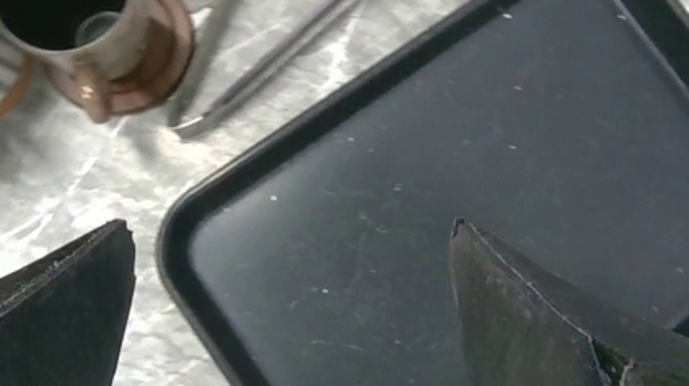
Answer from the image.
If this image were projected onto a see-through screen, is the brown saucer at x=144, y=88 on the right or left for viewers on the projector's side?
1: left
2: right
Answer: 1
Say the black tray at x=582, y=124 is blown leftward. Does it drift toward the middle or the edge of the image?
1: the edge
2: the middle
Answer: 2
